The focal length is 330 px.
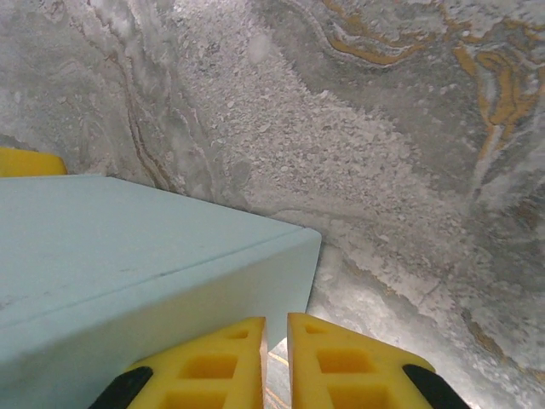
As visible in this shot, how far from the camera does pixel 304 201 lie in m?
0.13

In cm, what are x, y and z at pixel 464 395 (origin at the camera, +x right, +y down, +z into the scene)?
(6.0, 6.0, 10.4)

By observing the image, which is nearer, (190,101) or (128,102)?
(190,101)

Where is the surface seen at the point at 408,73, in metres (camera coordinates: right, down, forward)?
(0.045, -0.044, 0.110)

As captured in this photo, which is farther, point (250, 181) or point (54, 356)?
point (250, 181)

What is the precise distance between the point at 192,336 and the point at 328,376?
0.03m

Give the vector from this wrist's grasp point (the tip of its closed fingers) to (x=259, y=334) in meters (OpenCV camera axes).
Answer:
(-0.004, -0.005, -0.014)

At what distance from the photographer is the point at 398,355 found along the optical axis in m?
0.07

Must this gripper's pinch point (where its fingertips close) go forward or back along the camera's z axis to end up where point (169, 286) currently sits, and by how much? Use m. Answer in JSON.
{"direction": "back", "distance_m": 0.024}

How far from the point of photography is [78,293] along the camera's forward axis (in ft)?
0.20

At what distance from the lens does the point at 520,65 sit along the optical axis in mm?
93

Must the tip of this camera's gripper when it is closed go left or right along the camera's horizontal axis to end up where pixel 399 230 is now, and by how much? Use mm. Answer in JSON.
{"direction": "right", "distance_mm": 42}

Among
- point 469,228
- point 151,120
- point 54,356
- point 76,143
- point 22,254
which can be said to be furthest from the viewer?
point 76,143

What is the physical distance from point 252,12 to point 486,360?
157mm

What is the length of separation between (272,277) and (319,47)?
0.291ft

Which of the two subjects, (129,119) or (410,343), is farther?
(129,119)

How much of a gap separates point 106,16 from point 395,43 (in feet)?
0.61

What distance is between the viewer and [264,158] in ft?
0.47

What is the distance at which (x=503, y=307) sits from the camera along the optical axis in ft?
0.32

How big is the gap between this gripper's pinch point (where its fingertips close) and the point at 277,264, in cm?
1.9

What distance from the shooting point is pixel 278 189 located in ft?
0.46

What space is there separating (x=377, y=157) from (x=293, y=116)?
39 millimetres

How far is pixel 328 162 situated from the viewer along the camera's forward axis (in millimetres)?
127

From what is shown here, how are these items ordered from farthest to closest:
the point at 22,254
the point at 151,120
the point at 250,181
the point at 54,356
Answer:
1. the point at 151,120
2. the point at 250,181
3. the point at 22,254
4. the point at 54,356

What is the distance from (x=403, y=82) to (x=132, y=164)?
155 millimetres

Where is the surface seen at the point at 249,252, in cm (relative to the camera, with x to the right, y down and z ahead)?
(-0.7, 1.3, 9.3)

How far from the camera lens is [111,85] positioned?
208 mm
